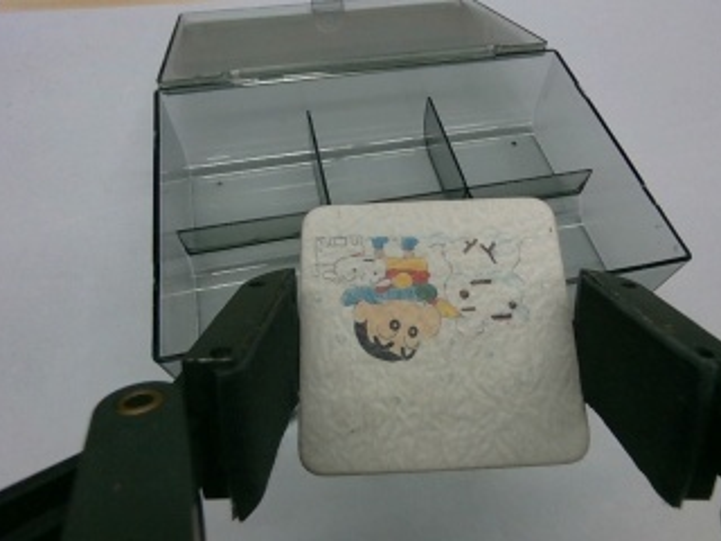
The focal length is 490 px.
Query: How far apart are the white square tile at (438, 339) and the point at (492, 149) in real space, point to point? Answer in a sentence.
Result: My estimate is 19 cm.
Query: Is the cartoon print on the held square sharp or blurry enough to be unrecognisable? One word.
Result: Sharp
Query: Check if the point at (55, 95) is closer to camera than the point at (508, 442).
Result: No.
Query: what is the distance from camera to the point at (622, 156) minus the distance to the white square tile at (438, 339)
Answer in a sentence.
Result: The point at (622, 156) is farther by 10 cm.
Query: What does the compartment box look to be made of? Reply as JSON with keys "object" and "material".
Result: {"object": "compartment box", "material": "plastic"}
Query: Tell me the distance from the viewpoint to the point at (393, 291). Tell me briefly.
Result: Around 9 cm.
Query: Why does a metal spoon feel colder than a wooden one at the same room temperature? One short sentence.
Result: Metal conducts heat away from your hand faster than wood does.
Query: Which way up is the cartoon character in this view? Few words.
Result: upside down
